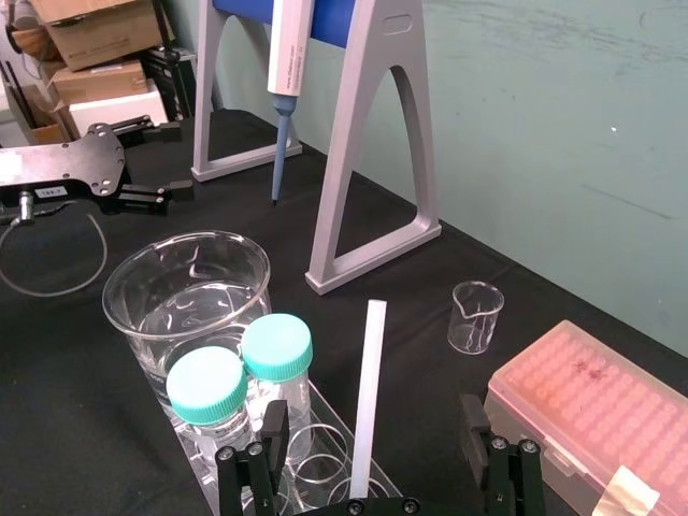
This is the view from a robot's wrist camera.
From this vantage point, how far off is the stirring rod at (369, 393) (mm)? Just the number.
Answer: 157
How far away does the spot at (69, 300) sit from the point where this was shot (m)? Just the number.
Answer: 0.404
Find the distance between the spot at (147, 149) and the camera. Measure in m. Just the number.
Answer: 0.671
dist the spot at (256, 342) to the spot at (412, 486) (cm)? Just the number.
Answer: 15.0
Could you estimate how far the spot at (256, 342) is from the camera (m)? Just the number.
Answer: 0.204
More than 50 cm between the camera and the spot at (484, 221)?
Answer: yes
